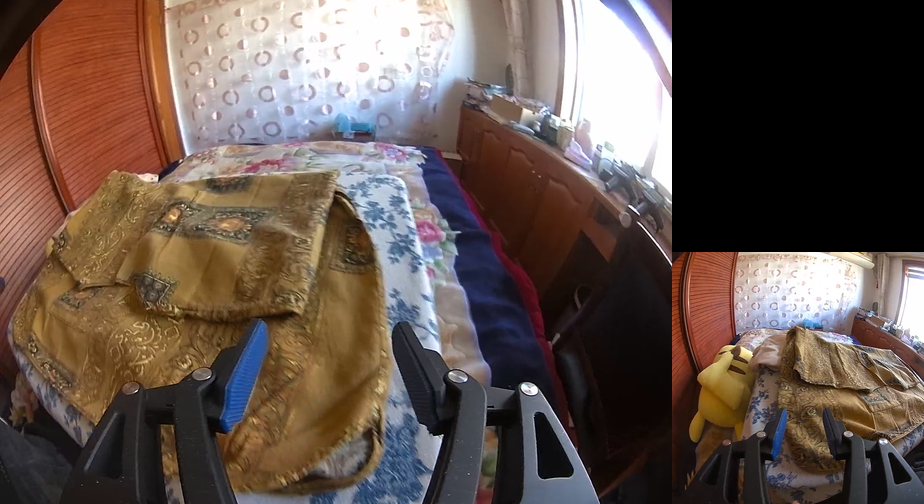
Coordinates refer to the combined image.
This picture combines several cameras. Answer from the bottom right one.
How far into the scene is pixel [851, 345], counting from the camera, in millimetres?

roughly 424 millimetres

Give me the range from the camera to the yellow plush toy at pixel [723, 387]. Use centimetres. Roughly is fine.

roughly 32 centimetres

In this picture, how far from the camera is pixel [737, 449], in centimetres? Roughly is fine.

roughly 6 centimetres

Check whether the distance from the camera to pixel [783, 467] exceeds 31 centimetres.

no

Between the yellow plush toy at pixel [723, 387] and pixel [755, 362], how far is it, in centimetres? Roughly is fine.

roughly 16 centimetres

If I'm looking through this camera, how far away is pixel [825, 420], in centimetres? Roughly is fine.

roughly 10 centimetres

